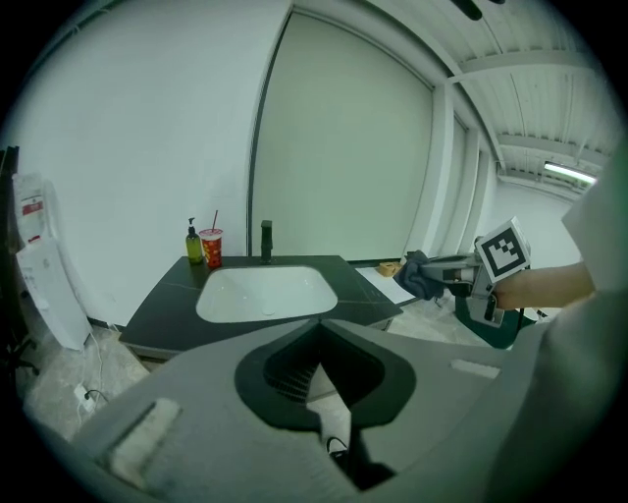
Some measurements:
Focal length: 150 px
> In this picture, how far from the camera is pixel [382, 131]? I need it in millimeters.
It's roughly 896 millimetres from the lens.
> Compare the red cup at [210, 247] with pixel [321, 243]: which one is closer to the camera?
The red cup at [210, 247] is closer to the camera.
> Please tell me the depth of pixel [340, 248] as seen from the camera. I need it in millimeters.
About 1194 millimetres from the camera.
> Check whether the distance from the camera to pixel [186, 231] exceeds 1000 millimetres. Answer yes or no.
No.
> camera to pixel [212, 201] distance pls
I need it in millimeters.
Approximately 580 millimetres.
